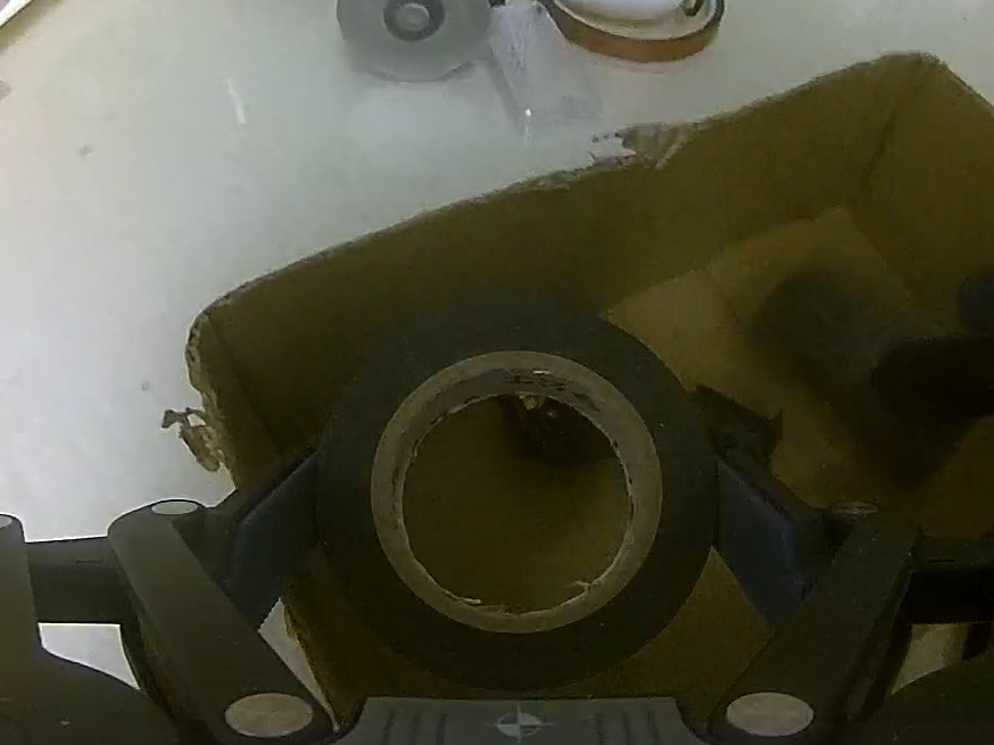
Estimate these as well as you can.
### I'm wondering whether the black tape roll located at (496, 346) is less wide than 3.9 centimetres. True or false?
False

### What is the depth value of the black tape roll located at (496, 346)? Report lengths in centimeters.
15.0 centimetres

